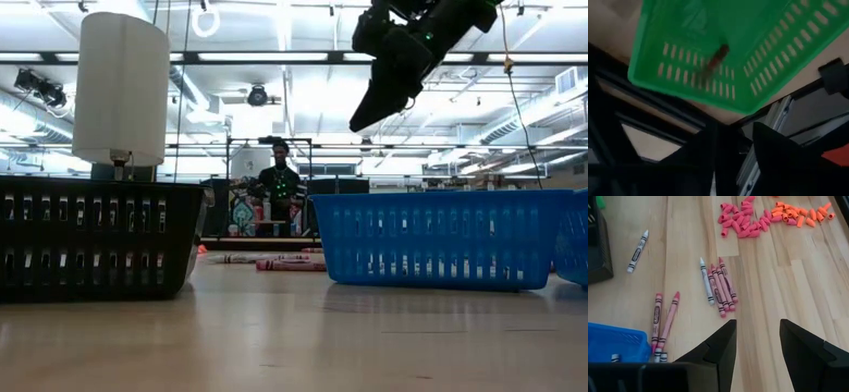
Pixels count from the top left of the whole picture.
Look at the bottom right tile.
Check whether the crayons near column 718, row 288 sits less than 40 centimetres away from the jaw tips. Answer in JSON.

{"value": true}

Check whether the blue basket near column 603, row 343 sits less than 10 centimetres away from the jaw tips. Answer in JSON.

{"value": false}

